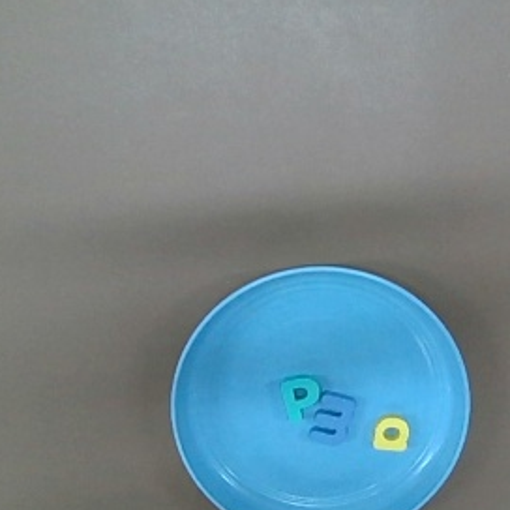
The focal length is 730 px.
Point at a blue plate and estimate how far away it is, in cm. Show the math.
Position in the image: (323, 394)
Edges: (173, 405), (469, 405)
Span in pixels = 469 − 173 = 296 px
Actual span ≈ 19.7 cm
Distance from the camera = focal length × actual span / span in pixels = 730 × 19.7 / 296 = 48.6 cm
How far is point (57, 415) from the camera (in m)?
0.50
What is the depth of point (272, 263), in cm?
48.2
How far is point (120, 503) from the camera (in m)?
0.52
